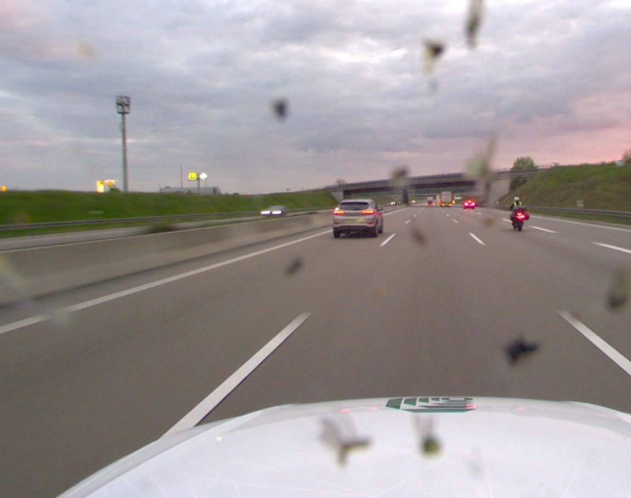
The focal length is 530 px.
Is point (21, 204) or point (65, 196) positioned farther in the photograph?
point (65, 196)

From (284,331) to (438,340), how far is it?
6.24ft

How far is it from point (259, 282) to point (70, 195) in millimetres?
48501

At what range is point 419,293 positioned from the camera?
8860 mm

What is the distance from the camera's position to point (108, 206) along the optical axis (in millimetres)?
56672

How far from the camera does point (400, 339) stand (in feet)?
20.1

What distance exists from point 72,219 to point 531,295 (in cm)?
4723

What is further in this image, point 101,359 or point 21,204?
point 21,204

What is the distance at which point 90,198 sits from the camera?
5627cm

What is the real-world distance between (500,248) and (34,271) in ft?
40.3

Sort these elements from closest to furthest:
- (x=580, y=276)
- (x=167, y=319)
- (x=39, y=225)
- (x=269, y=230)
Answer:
(x=167, y=319) → (x=580, y=276) → (x=269, y=230) → (x=39, y=225)

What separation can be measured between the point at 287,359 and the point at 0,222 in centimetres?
4170

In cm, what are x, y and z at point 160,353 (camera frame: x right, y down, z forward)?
(-154, 106, 620)

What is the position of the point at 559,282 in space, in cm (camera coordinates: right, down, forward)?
(458, 65, 932)

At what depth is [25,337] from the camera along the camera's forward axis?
742 cm

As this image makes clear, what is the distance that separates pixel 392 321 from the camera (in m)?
7.02

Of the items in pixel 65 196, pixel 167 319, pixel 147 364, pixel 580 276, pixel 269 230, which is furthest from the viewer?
pixel 65 196

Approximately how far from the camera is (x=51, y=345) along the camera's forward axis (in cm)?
692

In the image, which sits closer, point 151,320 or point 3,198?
point 151,320

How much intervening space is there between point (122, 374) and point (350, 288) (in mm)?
5059

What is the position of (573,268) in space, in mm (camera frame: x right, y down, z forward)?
(5756, 478, 11020)

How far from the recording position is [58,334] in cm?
753

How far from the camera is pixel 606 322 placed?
242 inches
